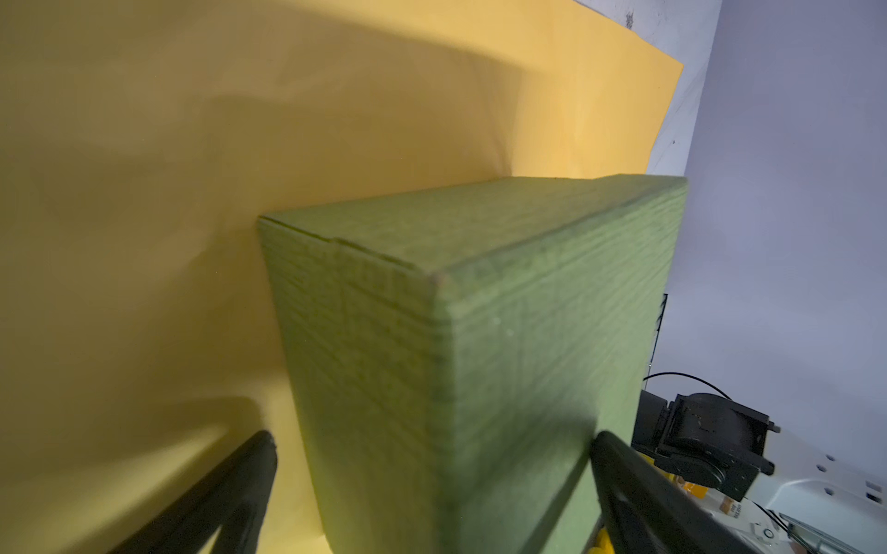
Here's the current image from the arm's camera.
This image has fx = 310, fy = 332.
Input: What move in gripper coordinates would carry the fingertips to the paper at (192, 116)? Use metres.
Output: Move the gripper 0.058 m to the left, 0.086 m up and 0.020 m forward.
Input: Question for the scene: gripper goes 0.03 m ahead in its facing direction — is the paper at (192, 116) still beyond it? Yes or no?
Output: no
